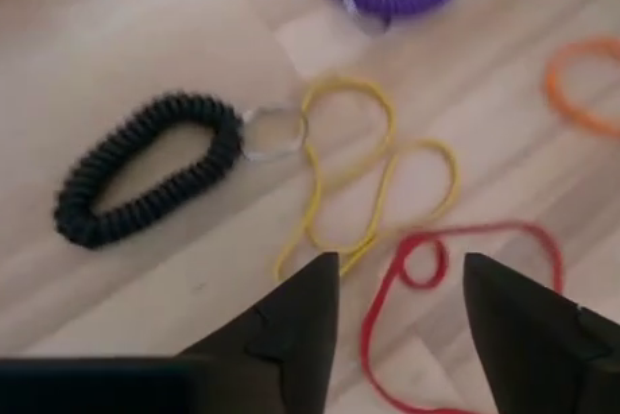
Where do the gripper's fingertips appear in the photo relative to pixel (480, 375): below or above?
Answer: The gripper's fingertips appear above pixel (480, 375) in the photo.
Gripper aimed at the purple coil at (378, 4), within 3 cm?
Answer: No.
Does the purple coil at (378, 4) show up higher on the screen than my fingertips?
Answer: Yes.
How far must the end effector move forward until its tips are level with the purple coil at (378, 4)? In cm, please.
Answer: It's 8.2 cm.
